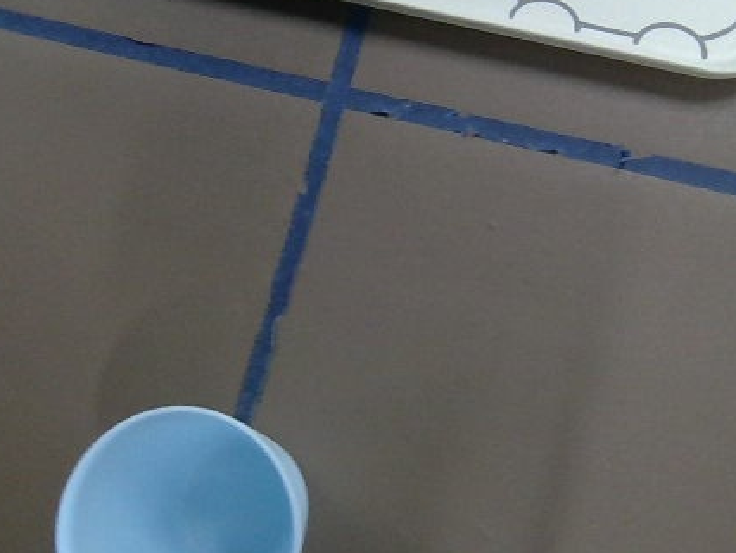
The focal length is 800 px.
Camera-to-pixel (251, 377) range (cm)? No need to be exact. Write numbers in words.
thirty-four centimetres
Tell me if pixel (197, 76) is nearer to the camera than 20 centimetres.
no
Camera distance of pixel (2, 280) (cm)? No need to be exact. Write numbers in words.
thirty-five centimetres
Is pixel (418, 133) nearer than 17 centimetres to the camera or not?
no
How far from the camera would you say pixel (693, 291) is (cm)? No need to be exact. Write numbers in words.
thirty-three centimetres
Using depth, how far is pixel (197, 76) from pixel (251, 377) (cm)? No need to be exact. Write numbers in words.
fourteen centimetres
